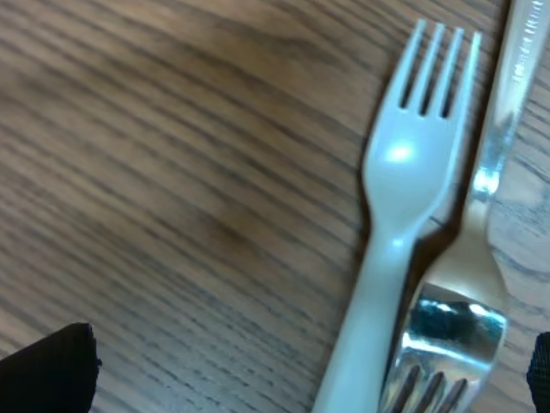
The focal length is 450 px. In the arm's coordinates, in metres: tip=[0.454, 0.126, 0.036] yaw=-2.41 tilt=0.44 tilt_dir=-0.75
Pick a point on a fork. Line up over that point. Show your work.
Fork: pixel (411, 159)
Where the gripper would land: (319, 298)
Gap right in the picture ≈ 0.027 m
Gap up in the picture ≈ 0.043 m
Picture right, in the arm's axes = (cos(yaw), sin(yaw)) = (cos(-2.41), sin(-2.41)) = (-0.744, -0.668)
Picture up, in the arm's axes = (-sin(yaw), cos(yaw)) = (0.668, -0.744)
Move = gap right * picture right + gap up * picture up = 0.027 * (-0.744, -0.668) + 0.043 * (0.668, -0.744) = (0.009, -0.050) m
Target = tip + move = (0.454, 0.126) + (0.009, -0.050) = (0.463, 0.076) m
Length of the move = sqrt(0.009^2 + (-0.050)^2) = 0.051 m
Already lined up (within 0.02 m)? 0.051 >= 0.02, so no
